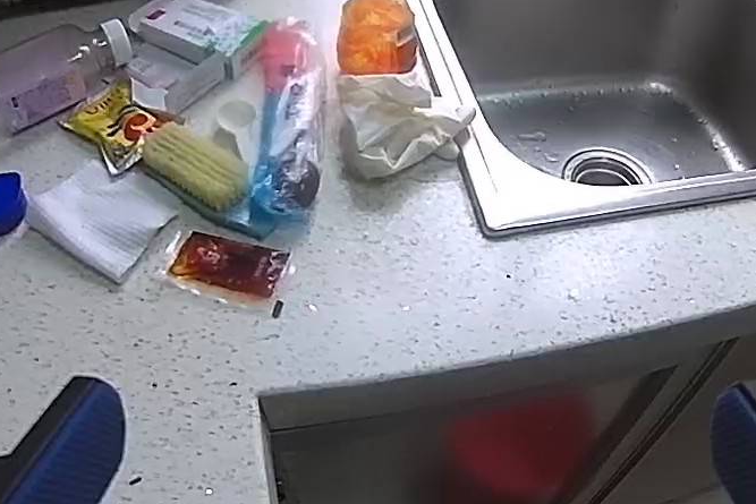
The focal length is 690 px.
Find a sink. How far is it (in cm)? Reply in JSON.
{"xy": [640, 76], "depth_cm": 82.6}
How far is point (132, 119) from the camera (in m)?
0.473
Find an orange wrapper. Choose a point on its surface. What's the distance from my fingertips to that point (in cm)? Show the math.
Where the fingertips would meet: at (407, 356), depth ≈ 13.1 cm
Orange wrapper: at (376, 16), depth ≈ 49.6 cm
Ahead = object depth − fingertip depth = 49.6 − 13.1 = 36.5 cm
Right of the fingertips ≈ -2.3 cm
Down from the fingertips ≈ -15.3 cm
Total distance = √(ahead² + right² + down²) = √(36.5² + (-2.3)² + (-15.3)²) = 39.6 cm
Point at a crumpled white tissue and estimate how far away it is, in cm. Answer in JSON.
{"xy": [397, 121], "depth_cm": 44.8}
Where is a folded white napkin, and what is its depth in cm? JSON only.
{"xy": [96, 218], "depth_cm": 41.5}
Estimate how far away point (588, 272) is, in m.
0.410
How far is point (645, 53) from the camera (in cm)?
81.2
